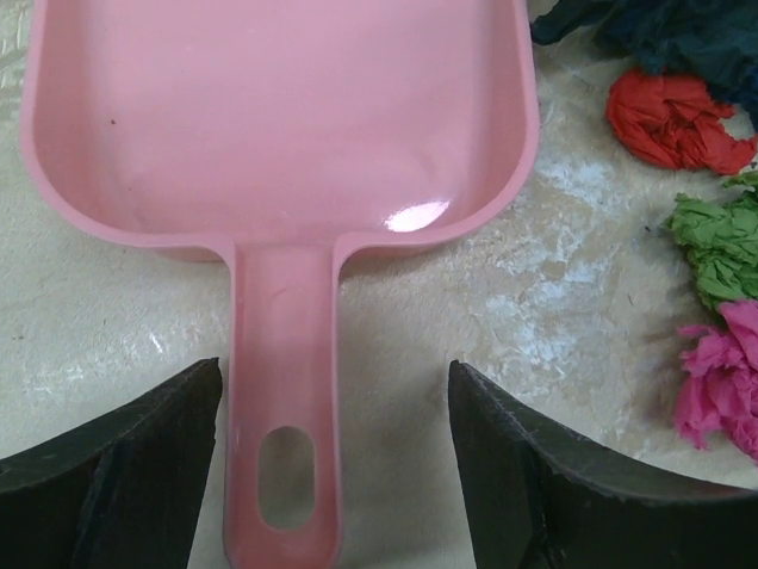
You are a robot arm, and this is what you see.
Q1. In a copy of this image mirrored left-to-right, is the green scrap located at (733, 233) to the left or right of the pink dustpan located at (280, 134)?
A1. left

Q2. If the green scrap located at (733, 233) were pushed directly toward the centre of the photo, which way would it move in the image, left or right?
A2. left

